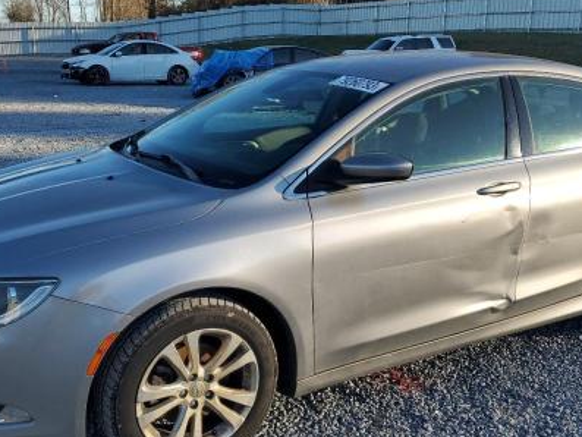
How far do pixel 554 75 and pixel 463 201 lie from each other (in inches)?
41.9

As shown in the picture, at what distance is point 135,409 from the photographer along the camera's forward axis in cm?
267

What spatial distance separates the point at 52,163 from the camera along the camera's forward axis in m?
3.84

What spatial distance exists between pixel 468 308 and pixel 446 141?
789 millimetres

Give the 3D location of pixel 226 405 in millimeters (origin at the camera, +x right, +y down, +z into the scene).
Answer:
(-256, 744, 2883)

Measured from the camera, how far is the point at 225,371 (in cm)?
282

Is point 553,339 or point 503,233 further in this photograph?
point 553,339

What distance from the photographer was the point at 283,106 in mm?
3666

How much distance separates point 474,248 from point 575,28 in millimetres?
33600

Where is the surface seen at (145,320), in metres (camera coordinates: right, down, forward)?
(-0.52, 0.37, 2.63)

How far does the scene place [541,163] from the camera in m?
3.59

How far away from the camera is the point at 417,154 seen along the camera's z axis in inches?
131

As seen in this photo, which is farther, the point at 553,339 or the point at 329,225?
the point at 553,339

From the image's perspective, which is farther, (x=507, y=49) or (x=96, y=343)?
(x=507, y=49)

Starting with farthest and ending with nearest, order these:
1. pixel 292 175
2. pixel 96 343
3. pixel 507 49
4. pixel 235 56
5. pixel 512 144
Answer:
pixel 507 49, pixel 235 56, pixel 512 144, pixel 292 175, pixel 96 343

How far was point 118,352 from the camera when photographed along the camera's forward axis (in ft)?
8.57

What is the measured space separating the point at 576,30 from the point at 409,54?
1292 inches

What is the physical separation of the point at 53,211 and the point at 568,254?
2.47 metres

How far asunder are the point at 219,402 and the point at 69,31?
4613cm

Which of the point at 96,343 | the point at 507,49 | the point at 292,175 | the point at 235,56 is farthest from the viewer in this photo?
the point at 507,49

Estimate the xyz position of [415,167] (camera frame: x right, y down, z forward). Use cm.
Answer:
(56, -23, 328)

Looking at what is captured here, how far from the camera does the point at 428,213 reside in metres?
3.19

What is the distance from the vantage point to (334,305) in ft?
9.79
